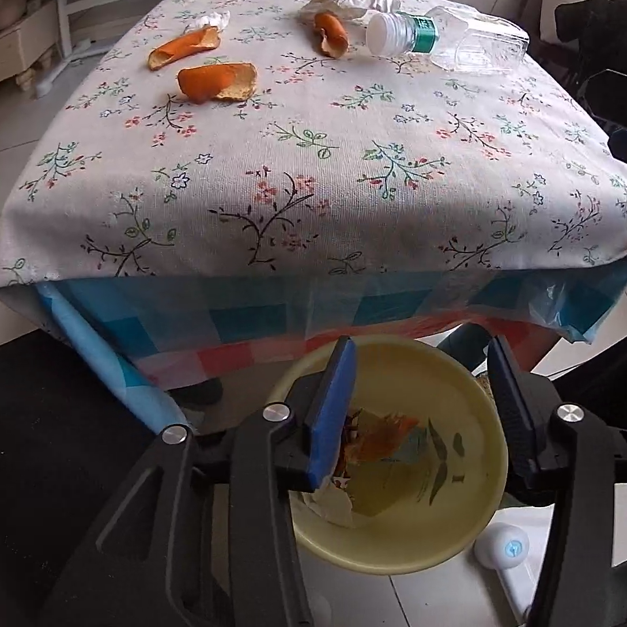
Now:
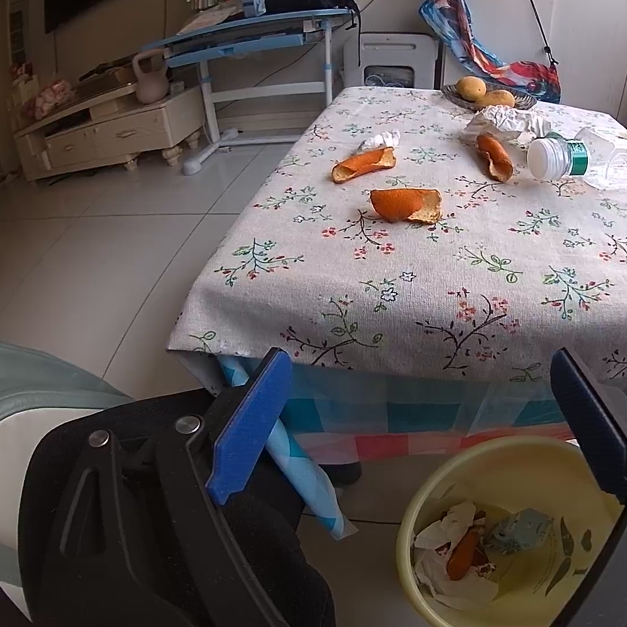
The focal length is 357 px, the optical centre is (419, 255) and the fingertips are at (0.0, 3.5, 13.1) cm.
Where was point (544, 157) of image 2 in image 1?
[383, 31]
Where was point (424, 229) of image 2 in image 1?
[232, 107]
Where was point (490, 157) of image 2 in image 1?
[325, 33]
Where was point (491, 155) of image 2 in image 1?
[326, 31]
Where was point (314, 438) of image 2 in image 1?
[155, 361]
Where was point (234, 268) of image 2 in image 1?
[36, 180]
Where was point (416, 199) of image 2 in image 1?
[226, 75]
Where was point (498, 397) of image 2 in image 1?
[325, 293]
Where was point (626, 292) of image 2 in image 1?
[465, 172]
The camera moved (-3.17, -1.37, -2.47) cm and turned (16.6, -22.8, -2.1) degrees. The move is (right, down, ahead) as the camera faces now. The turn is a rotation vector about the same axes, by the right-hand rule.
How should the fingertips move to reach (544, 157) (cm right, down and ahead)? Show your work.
Match in image 1: (383, 31)
Lens distortion: too large to triangulate
Estimated depth ≈ 30.0 cm
Right of the camera ≈ 11.3 cm
Down from the camera ≈ -8.9 cm
From the fingertips = (right, down, depth) − fingertips = (11.3, -8.9, 30.0) − (0.0, 3.5, 13.1) = (11.3, -12.4, 16.9) cm
Between the fingers? no
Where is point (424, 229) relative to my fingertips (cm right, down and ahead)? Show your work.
Match in image 1: (232, 107)
Lens distortion: too large to triangulate
Estimated depth ≈ 25.4 cm
Right of the camera = (x − centre x) × depth ÷ focal length = (424 − 419) × 25.4 ÷ 357 = 0.4 cm
Down from the camera = (y − centre y) × depth ÷ focal length = (229 − 255) × 25.4 ÷ 357 = -1.8 cm
From the fingertips = (right, down, depth) − fingertips = (0.4, -1.8, 25.4) − (0.0, 3.5, 13.1) = (0.4, -5.3, 12.3) cm
Between the fingers? no
